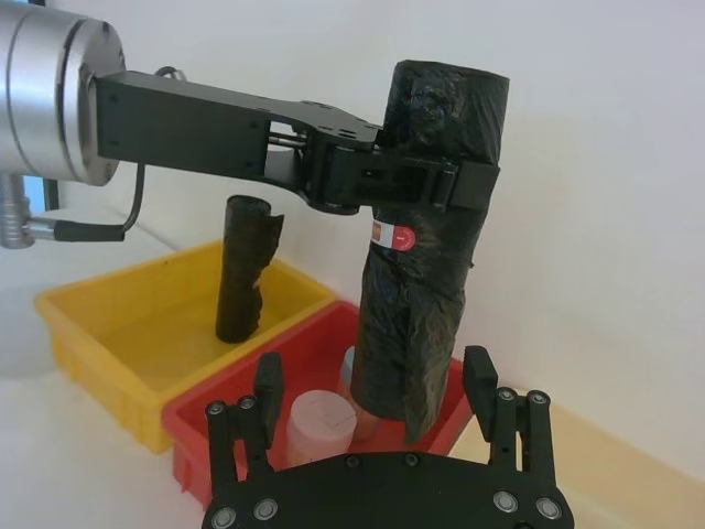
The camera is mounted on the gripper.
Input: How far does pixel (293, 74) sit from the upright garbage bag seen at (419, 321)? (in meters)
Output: 0.373
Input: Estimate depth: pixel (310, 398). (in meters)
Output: 0.331
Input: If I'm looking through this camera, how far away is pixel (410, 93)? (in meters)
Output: 0.162
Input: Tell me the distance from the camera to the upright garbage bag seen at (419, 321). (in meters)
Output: 0.188
